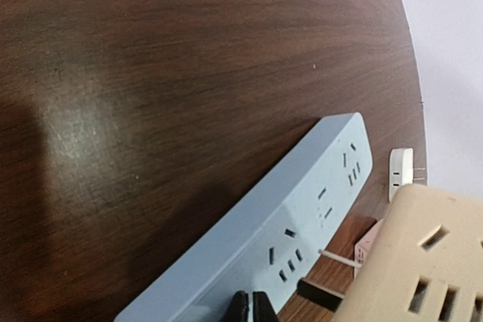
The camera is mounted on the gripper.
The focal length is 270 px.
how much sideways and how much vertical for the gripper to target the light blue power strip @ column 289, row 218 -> 0.016 m right; 0.018 m up
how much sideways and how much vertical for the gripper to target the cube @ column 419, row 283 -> 0.034 m right; 0.046 m up
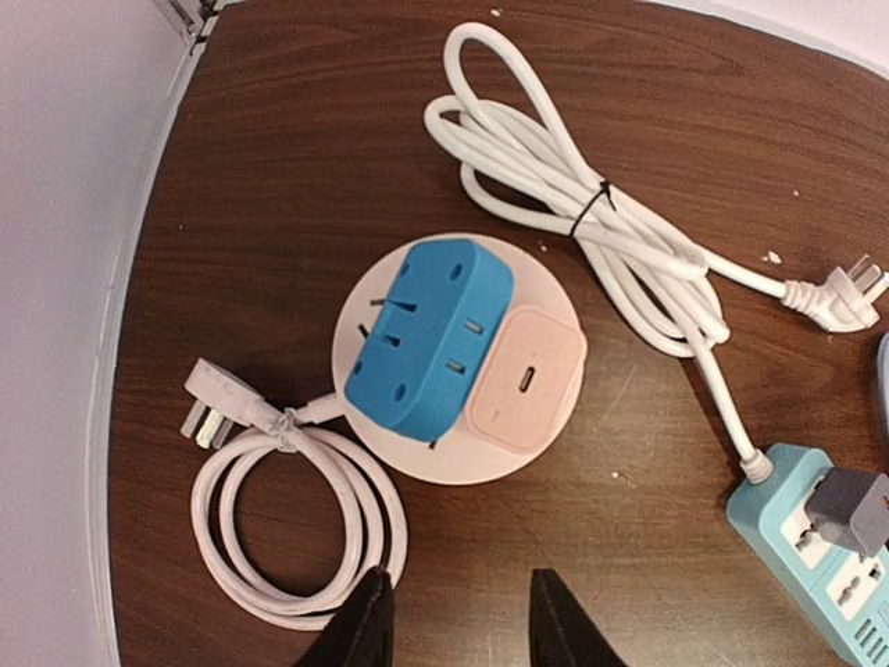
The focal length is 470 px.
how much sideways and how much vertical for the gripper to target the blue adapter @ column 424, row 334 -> 0.011 m left; 0.032 m up
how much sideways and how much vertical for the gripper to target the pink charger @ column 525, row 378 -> 0.019 m right; 0.021 m up
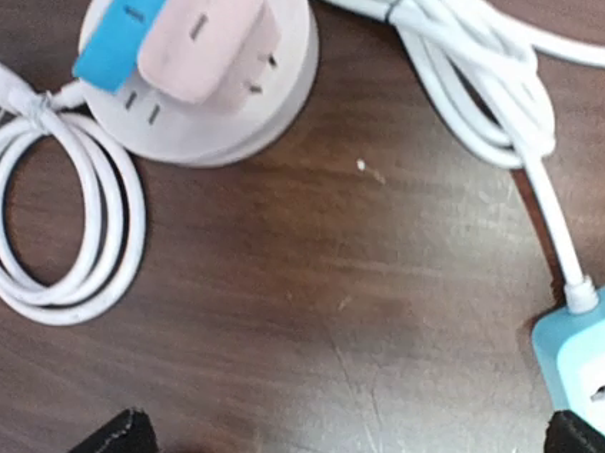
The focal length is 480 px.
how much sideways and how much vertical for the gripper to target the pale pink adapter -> 0.041 m left; 0.074 m up
